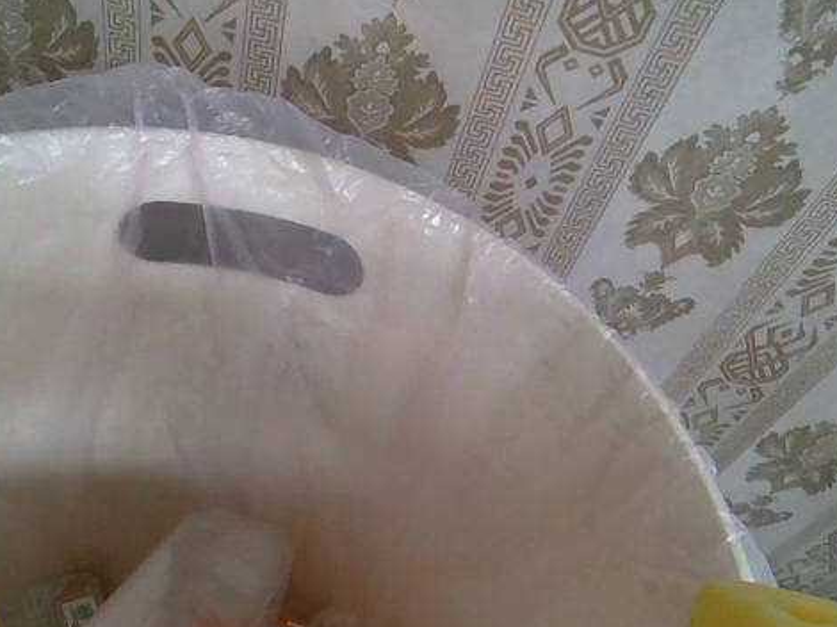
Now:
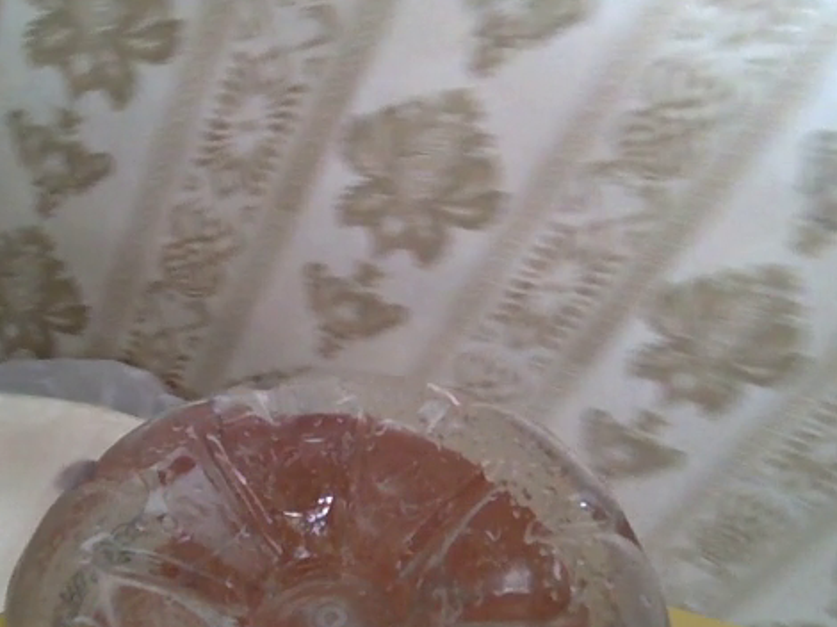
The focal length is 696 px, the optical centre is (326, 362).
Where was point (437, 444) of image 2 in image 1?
moved
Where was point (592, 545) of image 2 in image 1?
moved
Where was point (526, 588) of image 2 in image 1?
moved
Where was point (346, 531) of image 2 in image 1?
moved
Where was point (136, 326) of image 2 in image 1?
[155, 31]
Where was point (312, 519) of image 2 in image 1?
moved
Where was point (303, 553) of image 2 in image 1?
moved
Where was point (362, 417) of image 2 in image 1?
moved
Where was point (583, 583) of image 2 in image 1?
moved
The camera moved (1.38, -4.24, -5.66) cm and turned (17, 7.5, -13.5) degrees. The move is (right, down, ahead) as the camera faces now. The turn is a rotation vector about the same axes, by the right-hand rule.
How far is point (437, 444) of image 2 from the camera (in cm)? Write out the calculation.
Match in image 1: it moved, so can't triangulate
Depth ≈ 6.9 cm
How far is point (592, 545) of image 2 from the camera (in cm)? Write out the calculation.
Match in image 1: it moved, so can't triangulate
Depth ≈ 6.5 cm
